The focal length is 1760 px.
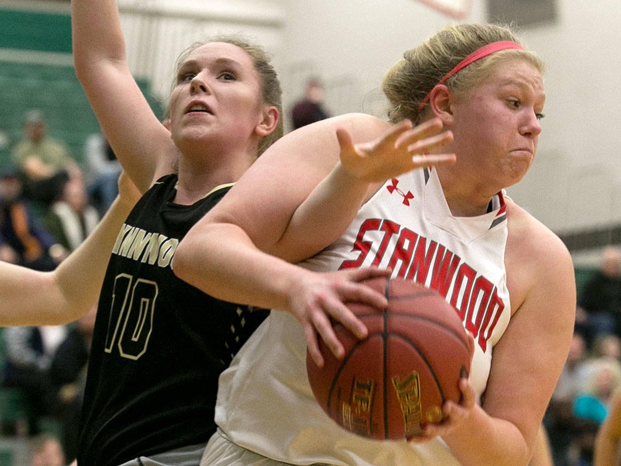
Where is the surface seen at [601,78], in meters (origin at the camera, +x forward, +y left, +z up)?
(28.36, -4.70, 2.50)

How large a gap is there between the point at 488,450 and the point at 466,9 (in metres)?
17.2

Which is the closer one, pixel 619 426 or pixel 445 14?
pixel 619 426

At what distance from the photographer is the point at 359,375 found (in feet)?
10.6

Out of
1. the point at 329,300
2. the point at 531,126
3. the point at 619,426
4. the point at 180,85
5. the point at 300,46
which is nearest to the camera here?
the point at 329,300

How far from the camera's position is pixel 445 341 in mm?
3345

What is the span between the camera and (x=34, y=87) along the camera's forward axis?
29720 mm

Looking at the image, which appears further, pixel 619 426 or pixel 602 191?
pixel 602 191

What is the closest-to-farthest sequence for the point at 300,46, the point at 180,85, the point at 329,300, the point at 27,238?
the point at 329,300 → the point at 180,85 → the point at 27,238 → the point at 300,46

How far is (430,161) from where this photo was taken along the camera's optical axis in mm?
3313

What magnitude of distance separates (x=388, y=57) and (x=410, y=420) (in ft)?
97.1

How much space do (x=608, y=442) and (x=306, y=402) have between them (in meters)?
4.21

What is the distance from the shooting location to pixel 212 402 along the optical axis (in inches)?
178

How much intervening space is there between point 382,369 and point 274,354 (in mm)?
811

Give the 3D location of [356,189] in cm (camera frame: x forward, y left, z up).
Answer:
(347, -9, 9)

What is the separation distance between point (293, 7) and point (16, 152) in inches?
547

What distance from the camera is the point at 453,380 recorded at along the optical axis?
3.32 m

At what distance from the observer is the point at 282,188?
12.3 feet

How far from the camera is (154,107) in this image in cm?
2171

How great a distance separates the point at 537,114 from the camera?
424 centimetres

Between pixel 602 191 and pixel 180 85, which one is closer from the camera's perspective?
pixel 180 85

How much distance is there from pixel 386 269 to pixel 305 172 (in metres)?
0.45

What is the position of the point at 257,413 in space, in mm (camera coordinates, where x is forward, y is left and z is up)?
(4007, 121, -411)
